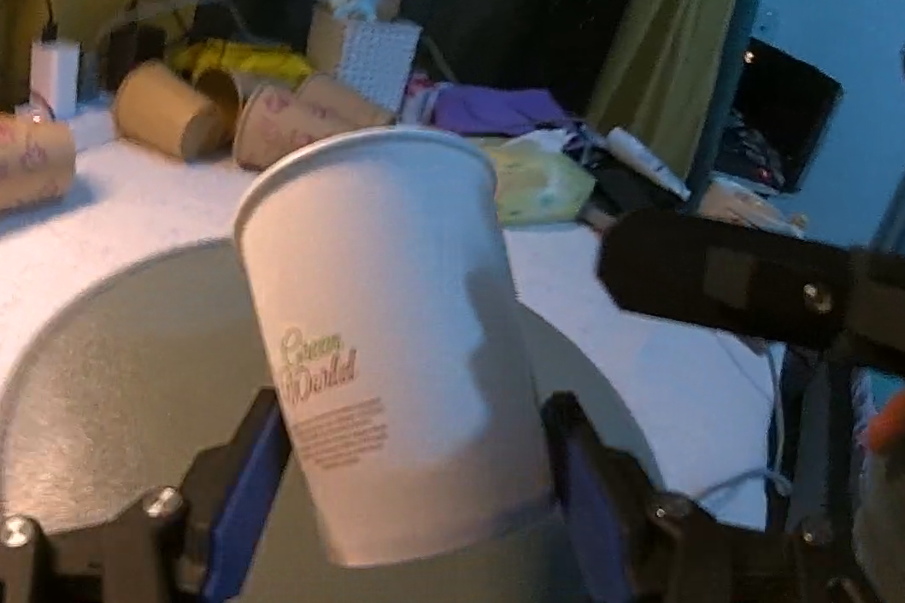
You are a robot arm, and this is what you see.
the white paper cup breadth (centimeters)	5.4
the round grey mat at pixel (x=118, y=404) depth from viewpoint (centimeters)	18.9
